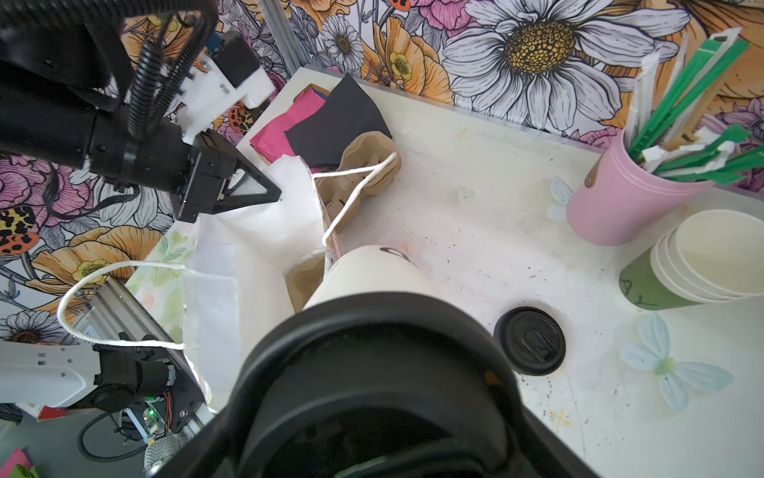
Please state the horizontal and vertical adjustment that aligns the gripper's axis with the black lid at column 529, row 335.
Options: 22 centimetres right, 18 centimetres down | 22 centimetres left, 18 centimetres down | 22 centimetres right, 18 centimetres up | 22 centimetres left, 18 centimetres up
22 centimetres right, 18 centimetres down

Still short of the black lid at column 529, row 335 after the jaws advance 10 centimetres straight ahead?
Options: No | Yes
Yes

